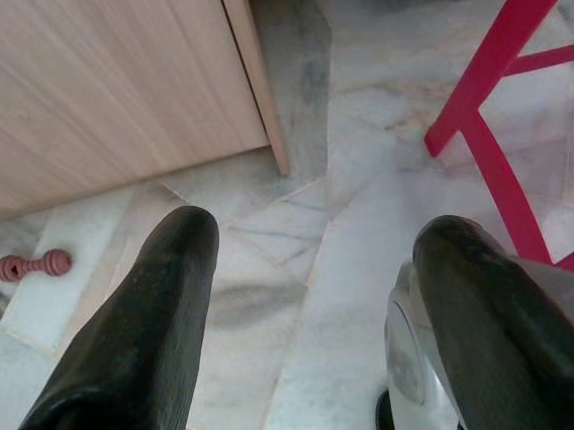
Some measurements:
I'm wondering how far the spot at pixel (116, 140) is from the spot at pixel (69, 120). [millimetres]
Roughly 58 millimetres.
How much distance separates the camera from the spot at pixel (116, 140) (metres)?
Approximately 0.488 metres.
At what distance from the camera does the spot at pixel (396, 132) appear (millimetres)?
Maybe 653 millimetres.
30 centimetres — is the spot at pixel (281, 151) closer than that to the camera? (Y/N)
N
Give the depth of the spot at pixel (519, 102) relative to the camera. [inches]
Looks like 25.3 inches.
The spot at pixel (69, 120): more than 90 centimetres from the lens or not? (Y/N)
N
